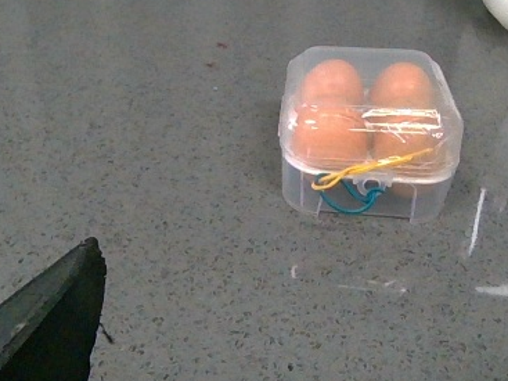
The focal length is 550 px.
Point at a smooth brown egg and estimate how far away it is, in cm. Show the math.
Location: (331, 82)
Opposite edges: (302, 82), (361, 82)
Apparent span = 361 − 302 = 59 px
Real span ≈ 3.6 cm
Depth = focal length × real span ÷ apparent span = 550 × 3.6 ÷ 59 = 33.6 cm
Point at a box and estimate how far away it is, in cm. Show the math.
Location: (371, 123)
Opposite edges: (280, 125), (461, 140)
Apparent span = √((461 − 280)² + (140 − 125)²) = 182 px
Real span ≈ 9.7 cm
Depth = focal length × real span ÷ apparent span = 550 × 9.7 ÷ 182 = 29.3 cm
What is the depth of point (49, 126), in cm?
38.1
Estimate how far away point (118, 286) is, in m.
0.264
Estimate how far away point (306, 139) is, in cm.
29.5
